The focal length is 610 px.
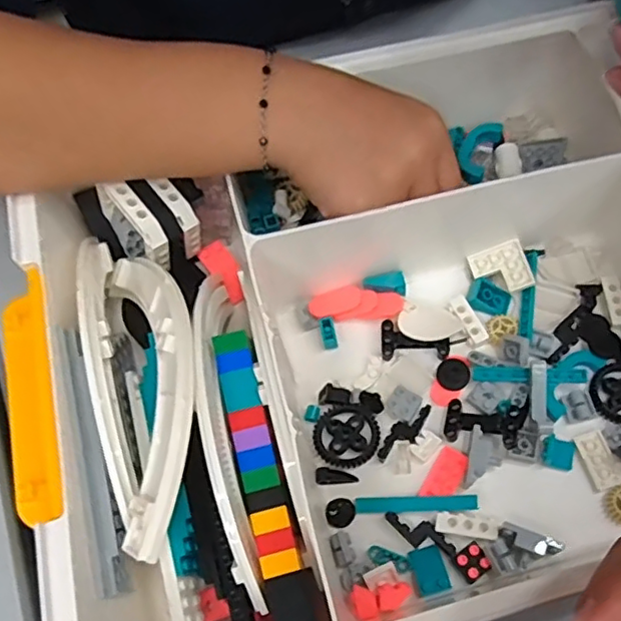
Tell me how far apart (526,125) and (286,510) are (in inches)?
11.28

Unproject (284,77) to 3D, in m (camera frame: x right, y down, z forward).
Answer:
(-0.009, -0.106, 0.312)

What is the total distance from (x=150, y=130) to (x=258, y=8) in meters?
0.148

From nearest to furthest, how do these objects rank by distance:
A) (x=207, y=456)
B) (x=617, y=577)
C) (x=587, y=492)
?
(x=617, y=577) < (x=207, y=456) < (x=587, y=492)

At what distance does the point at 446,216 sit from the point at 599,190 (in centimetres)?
9.1

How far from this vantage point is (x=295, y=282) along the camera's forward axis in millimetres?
369

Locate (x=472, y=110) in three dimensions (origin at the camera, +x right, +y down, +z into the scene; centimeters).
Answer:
(10.2, -12.0, 39.0)

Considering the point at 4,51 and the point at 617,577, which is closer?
the point at 617,577

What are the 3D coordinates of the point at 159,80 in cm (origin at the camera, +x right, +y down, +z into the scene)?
(-6.4, -9.9, 30.6)

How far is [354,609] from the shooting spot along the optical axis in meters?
0.277

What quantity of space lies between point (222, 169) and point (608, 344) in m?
0.229

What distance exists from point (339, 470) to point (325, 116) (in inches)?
6.89

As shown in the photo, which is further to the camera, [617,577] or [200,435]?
[200,435]

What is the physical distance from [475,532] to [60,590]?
18.7 centimetres

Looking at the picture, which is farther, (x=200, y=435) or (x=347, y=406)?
(x=347, y=406)

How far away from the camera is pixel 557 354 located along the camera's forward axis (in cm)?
33.3

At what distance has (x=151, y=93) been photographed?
0.308 m

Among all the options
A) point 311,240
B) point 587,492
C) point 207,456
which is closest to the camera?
point 207,456

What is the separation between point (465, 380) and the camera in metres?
0.332

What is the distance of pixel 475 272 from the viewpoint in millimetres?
363

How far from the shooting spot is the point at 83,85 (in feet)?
1.010

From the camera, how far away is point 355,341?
13.87 inches

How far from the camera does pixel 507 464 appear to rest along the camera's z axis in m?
0.305
